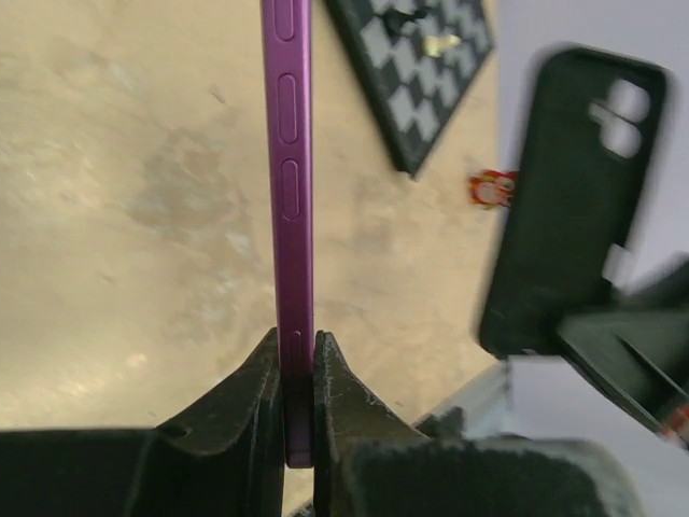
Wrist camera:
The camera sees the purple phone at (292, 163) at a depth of 0.086 m.
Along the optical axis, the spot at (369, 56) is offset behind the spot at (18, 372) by 0.202 m.
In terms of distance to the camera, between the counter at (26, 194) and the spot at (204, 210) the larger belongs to the spot at (204, 210).
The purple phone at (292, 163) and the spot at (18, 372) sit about 0.228 m from each other.
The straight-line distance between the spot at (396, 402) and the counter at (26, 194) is 0.422 m.
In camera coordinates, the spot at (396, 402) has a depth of 0.529 m.
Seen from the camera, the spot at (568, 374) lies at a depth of 0.749 m.
